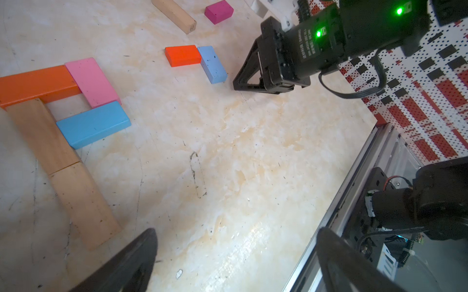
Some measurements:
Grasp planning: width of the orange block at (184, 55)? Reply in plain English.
About 30 millimetres, judging by the image.
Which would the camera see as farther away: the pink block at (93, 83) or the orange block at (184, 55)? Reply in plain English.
The orange block is the farther one.
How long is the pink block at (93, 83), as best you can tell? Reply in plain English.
I make the pink block at (93, 83) about 60 millimetres.
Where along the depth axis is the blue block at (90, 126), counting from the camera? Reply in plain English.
The camera is 174 millimetres from the blue block at (90, 126).
